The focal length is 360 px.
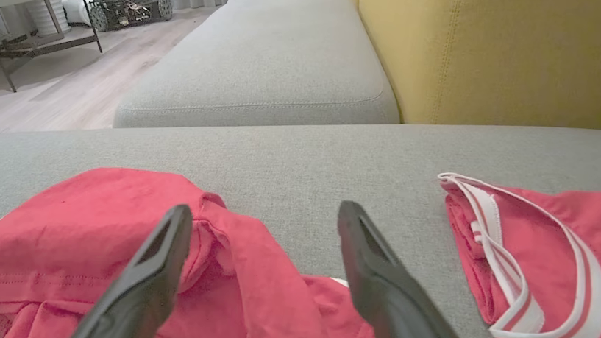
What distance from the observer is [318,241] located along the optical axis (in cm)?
29.2

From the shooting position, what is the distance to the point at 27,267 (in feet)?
0.689

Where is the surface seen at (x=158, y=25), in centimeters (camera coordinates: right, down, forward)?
(-121.8, -123.4, 304.2)

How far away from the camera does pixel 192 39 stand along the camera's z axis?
3.262ft

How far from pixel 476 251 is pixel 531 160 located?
7.25 inches

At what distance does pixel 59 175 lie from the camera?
1.282 feet

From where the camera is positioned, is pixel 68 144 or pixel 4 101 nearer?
pixel 68 144

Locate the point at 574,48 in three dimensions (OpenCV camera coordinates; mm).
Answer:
(370, -162, 530)

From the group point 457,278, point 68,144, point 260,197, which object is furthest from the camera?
point 68,144

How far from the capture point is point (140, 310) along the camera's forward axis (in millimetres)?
71

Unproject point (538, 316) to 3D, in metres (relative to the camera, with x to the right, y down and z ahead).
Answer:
(0.132, 0.082, 0.209)

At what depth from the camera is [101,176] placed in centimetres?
28.8

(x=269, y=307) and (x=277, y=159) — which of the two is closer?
(x=269, y=307)

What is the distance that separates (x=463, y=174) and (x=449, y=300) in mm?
158

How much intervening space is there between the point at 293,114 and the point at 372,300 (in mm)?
586

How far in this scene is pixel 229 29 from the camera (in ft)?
3.283

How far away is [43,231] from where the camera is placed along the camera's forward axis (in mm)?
208

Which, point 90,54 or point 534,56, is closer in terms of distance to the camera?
point 534,56

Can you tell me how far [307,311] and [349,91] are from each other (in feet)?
1.789

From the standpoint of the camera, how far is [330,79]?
69.8 cm

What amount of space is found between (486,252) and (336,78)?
0.507 meters

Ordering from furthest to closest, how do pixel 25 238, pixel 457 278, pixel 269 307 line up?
pixel 457 278
pixel 25 238
pixel 269 307

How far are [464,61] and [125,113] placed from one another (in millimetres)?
592
